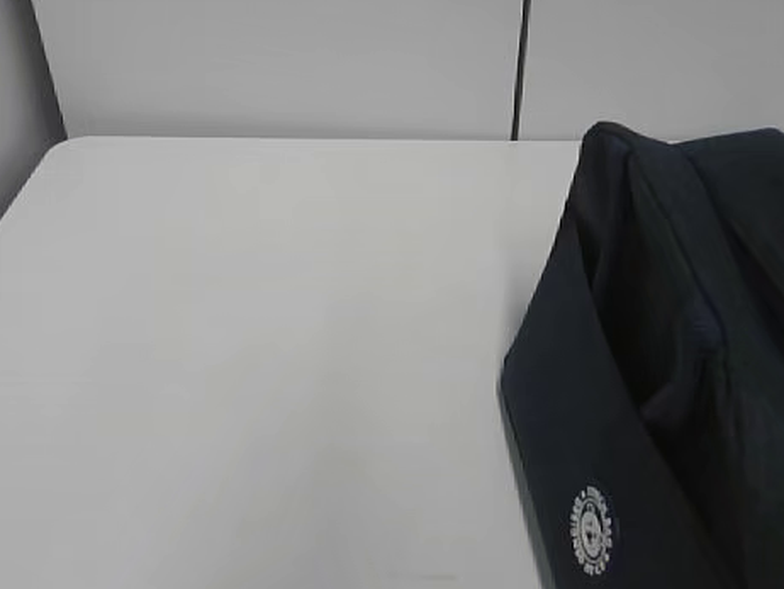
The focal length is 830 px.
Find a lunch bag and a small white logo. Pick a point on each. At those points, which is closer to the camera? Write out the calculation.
Lunch bag: pixel (745, 421), depth ≈ 26.8 cm
Small white logo: pixel (596, 530), depth ≈ 33.8 cm
Comparison: 26.8 < 33.8
Closer: lunch bag
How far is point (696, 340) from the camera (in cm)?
29.2
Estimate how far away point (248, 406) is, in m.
0.447
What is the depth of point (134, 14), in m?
0.610
